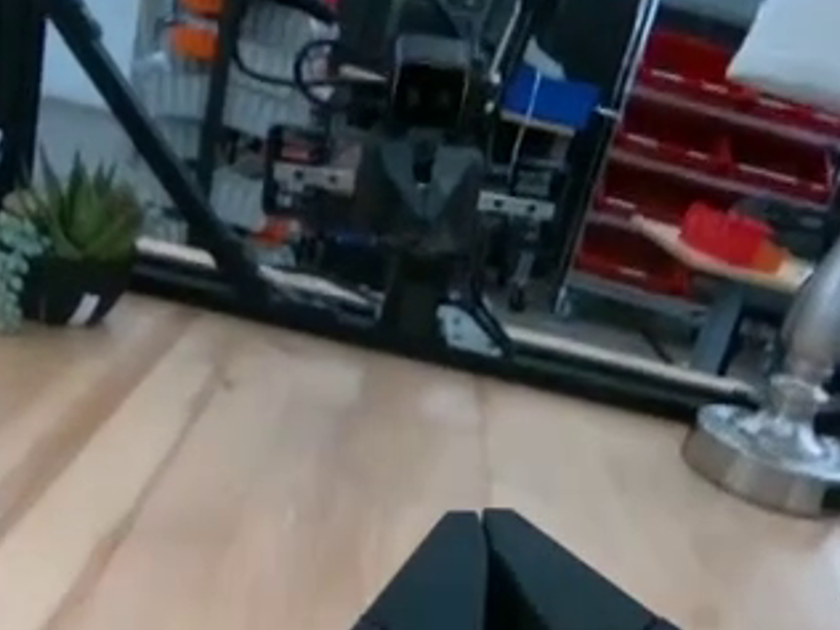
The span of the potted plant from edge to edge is 0.10 m.
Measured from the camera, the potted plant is 0.59 m away.
